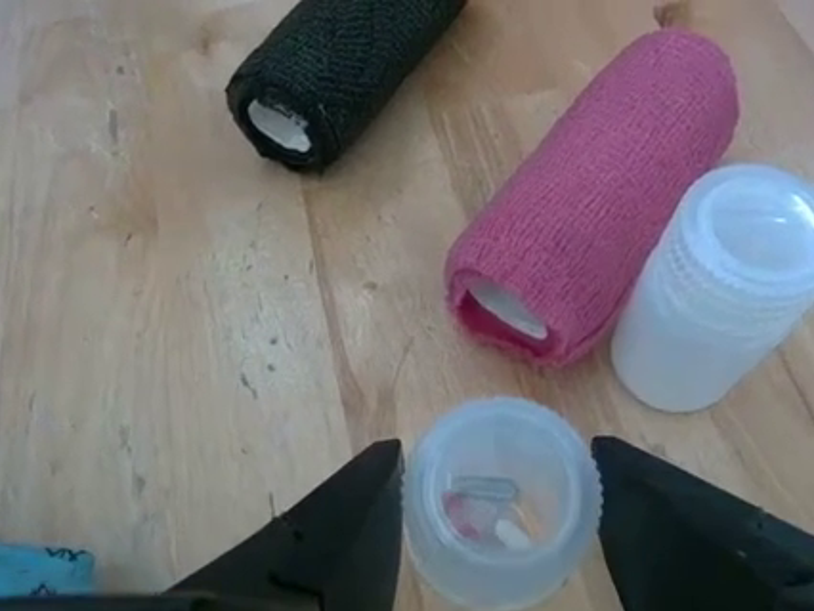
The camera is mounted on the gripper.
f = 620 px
Is the white bottle @ x=723, y=287's pixel column index in the image lower than the pink roll @ x=599, y=191's?
Options: yes | no

no

Relative to the white bottle @ x=723, y=287, is the camera's pointing error a rightward one?
Options: no | yes

no

Which way would a fan aimed from the black roll @ x=341, y=58 at the pink roll @ x=599, y=191 push the air, right or left as seen by the camera?
Options: left | right

right

Cutting a taut straight cable from the camera to each object, which object, the white bottle @ x=723, y=287 or the black roll @ x=341, y=58, gets the longer cable?
Options: the white bottle | the black roll

the black roll

